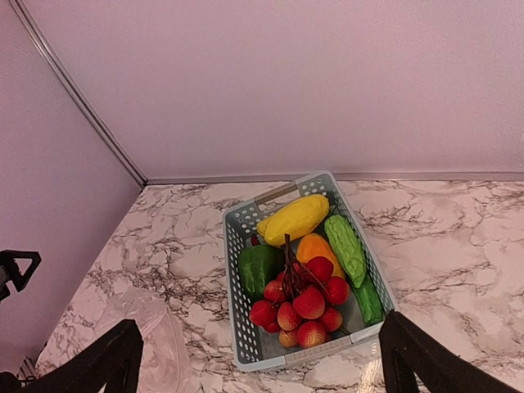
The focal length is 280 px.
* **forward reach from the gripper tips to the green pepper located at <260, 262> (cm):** 27
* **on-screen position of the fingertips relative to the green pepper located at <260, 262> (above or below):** below
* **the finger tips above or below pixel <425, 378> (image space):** above
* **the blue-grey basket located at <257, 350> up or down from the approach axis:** down
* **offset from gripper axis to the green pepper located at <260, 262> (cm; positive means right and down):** 1, 19
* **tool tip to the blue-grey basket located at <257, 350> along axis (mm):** 168
